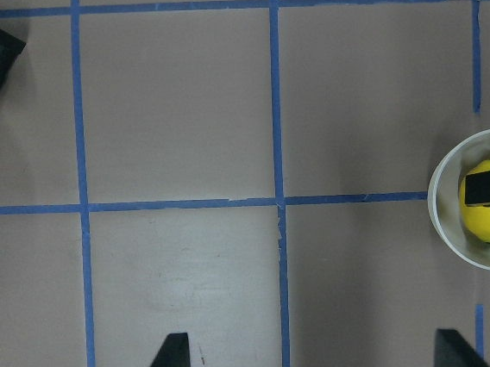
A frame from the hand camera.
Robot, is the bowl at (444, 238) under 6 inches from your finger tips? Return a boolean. false
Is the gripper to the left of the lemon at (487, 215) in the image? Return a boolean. true
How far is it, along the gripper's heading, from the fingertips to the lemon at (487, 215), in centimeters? 27.8 centimeters
